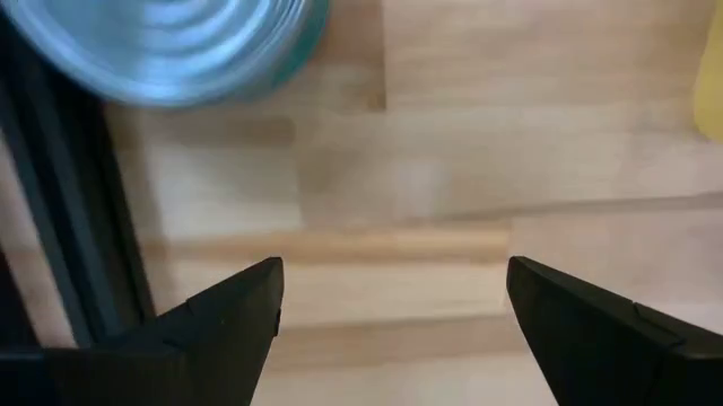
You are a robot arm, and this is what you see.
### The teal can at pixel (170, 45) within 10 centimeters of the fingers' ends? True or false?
True

